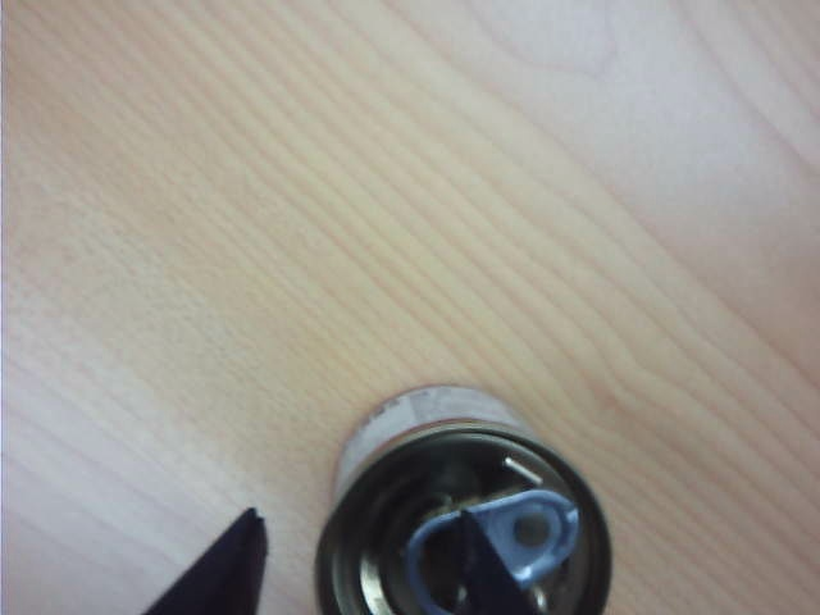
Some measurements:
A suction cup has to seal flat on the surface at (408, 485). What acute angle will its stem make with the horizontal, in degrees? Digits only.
87
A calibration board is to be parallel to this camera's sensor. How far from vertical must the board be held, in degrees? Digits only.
83
